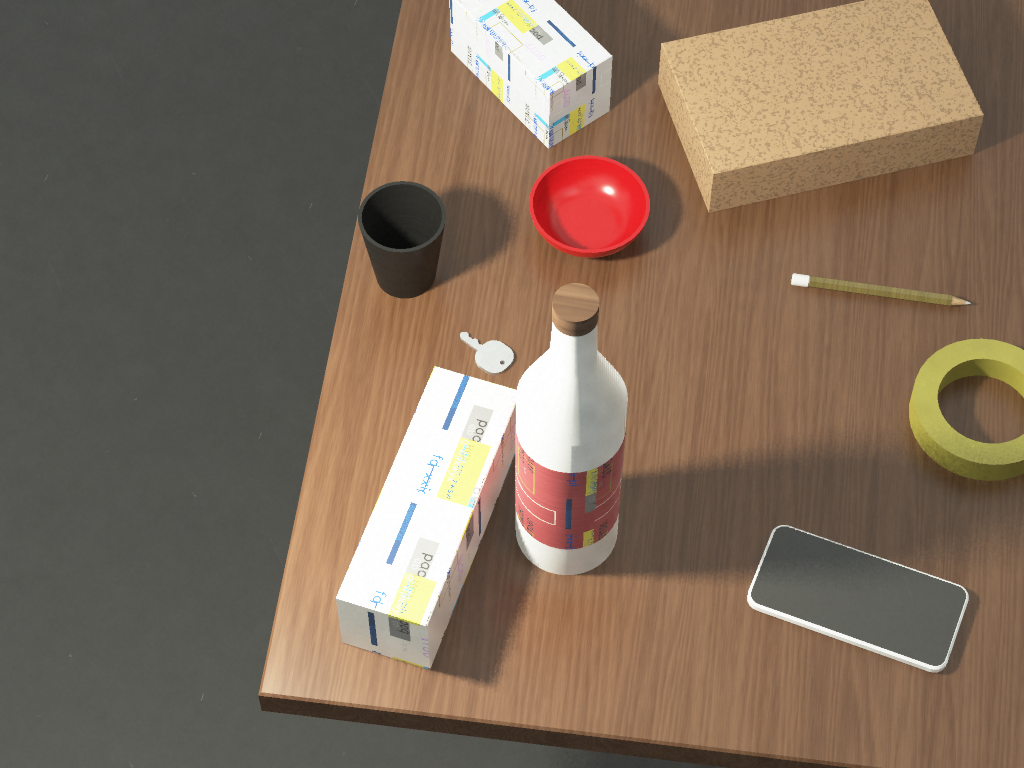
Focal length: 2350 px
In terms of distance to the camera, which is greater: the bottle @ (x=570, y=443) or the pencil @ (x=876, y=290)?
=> the pencil
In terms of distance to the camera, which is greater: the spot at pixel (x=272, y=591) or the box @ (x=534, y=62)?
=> the spot at pixel (x=272, y=591)
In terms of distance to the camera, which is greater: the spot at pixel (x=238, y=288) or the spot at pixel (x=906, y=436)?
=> the spot at pixel (x=238, y=288)
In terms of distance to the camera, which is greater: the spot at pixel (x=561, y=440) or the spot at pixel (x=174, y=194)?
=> the spot at pixel (x=174, y=194)
